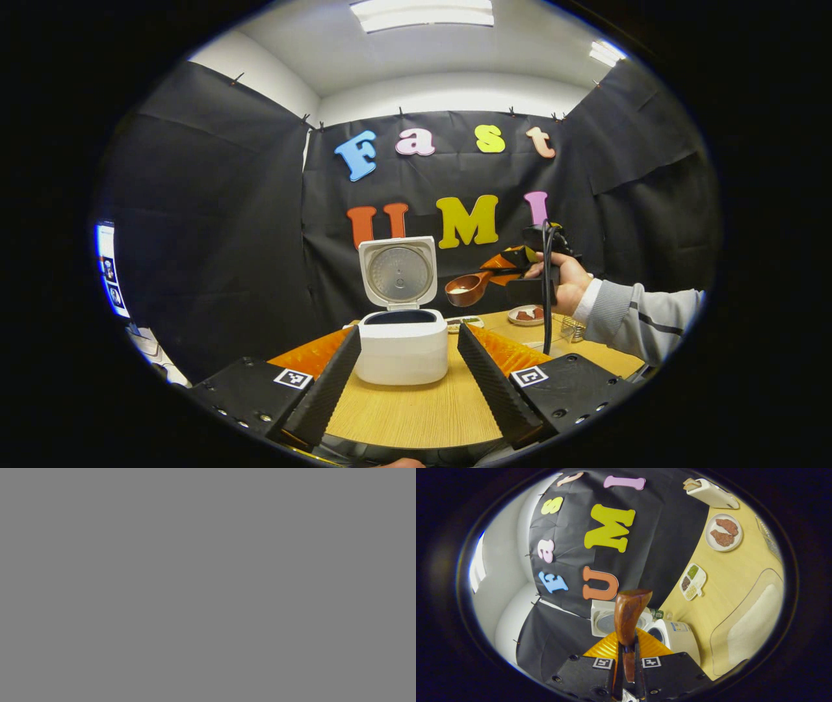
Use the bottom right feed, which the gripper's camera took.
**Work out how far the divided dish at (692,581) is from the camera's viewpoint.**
42.9cm

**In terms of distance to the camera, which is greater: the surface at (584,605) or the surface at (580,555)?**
the surface at (584,605)

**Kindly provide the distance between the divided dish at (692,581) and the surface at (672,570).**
28.9cm

